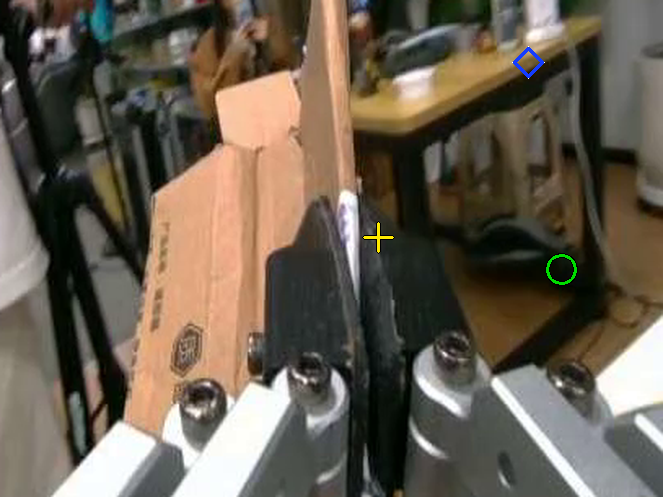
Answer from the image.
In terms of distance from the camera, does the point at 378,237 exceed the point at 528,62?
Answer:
no
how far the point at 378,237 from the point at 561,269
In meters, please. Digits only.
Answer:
1.90
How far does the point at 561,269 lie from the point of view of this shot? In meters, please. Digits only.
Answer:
1.86
